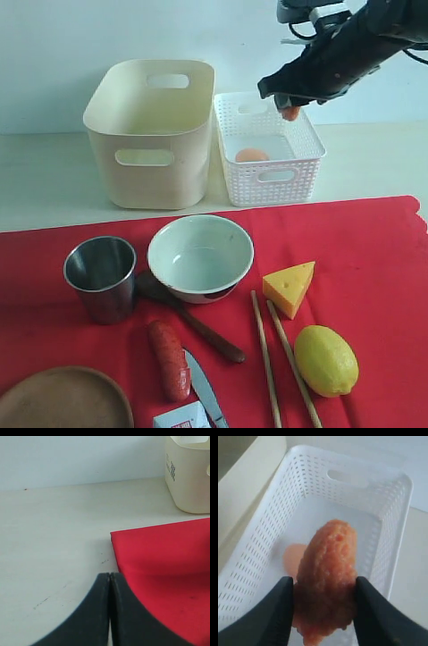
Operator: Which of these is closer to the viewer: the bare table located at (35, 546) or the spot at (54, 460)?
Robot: the bare table located at (35, 546)
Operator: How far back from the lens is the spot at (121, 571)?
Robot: 0.346 m
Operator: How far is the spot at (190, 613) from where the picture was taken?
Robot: 0.283 m
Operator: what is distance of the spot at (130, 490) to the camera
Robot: 0.605 m
